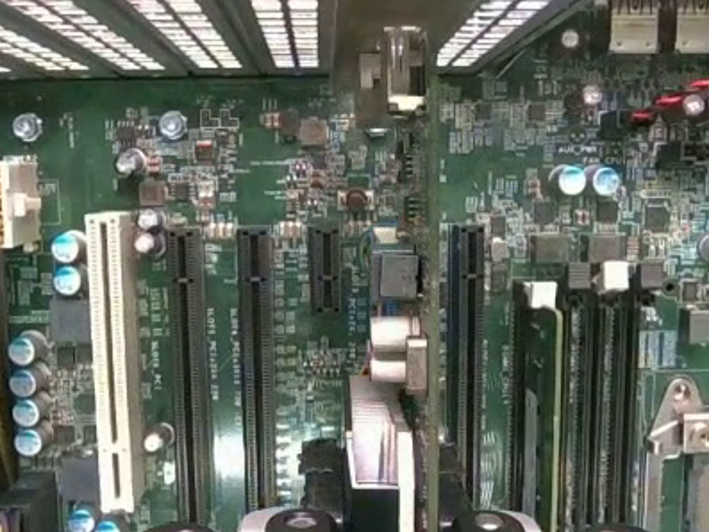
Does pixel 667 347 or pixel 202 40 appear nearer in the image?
pixel 202 40

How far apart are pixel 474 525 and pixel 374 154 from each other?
0.122 meters

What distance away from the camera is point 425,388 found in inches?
4.87

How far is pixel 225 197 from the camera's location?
20.6cm

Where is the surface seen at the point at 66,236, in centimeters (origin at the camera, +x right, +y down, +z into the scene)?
(-8.2, -0.8, 19.7)

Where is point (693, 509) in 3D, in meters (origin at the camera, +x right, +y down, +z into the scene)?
(0.105, 0.076, 0.219)

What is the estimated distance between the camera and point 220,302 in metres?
0.208

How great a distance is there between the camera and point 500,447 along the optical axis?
216 millimetres

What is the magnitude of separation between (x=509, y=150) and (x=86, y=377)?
143 mm

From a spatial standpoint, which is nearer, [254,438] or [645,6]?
[645,6]

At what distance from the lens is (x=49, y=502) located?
8.08 inches

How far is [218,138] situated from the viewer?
0.204 meters

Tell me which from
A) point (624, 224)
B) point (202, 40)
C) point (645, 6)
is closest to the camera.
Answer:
point (202, 40)

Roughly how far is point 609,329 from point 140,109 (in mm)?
153

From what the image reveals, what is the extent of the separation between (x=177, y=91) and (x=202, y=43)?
48 millimetres

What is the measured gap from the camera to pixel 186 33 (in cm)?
14.3

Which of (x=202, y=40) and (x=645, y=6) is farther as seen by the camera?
(x=645, y=6)

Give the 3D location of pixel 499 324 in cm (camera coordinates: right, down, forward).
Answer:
(4.3, 1.7, 21.2)

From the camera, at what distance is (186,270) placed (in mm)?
204

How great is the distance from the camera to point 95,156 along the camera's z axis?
203 millimetres

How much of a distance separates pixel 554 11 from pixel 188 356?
13.9cm

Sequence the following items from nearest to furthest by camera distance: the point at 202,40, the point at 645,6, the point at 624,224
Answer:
the point at 202,40
the point at 645,6
the point at 624,224

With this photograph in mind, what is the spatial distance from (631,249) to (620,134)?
34mm
